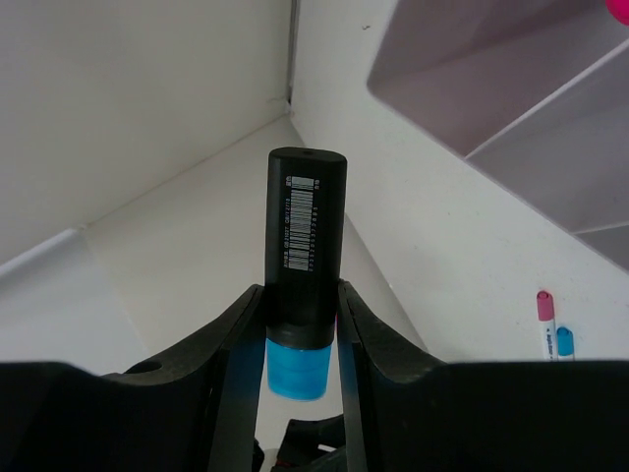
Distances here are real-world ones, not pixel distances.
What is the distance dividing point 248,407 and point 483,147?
0.398 ft

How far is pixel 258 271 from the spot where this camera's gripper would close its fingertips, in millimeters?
782

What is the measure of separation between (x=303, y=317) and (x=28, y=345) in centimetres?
92.7

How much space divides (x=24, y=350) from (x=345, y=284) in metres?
0.936

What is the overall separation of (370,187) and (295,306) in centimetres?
53.7

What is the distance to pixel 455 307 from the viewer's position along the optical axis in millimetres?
587

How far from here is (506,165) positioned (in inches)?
6.32

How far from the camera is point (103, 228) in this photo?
88.9cm

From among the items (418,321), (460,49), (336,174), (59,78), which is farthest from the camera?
(418,321)

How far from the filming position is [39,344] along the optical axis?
2.654ft

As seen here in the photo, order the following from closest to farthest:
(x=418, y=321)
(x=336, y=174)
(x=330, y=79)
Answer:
(x=336, y=174)
(x=330, y=79)
(x=418, y=321)

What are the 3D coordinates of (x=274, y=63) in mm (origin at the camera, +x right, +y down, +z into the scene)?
(-72, -304, 670)

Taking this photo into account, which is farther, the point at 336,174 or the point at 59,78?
the point at 59,78

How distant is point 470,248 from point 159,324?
0.722 m

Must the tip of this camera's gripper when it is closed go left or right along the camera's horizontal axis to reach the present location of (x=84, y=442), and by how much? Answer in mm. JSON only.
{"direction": "left", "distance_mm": 17}

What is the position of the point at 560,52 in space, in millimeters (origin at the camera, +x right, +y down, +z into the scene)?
(107, -82, 168)

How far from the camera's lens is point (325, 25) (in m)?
0.469

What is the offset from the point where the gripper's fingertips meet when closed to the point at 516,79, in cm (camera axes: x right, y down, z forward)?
(9.1, -8.8, 1.6)

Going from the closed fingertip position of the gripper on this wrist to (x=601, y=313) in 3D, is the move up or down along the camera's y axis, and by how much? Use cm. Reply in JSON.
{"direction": "down", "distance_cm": 3.9}

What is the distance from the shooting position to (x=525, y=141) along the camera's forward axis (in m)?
0.162

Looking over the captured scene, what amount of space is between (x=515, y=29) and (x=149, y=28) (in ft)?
1.331

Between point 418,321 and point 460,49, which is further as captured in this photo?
point 418,321

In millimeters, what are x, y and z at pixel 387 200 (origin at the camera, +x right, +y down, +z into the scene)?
(110, -60, 602)

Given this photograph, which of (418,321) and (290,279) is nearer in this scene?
(290,279)

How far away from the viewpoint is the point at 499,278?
42.1cm

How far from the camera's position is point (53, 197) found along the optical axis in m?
0.644

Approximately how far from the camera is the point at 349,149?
638mm
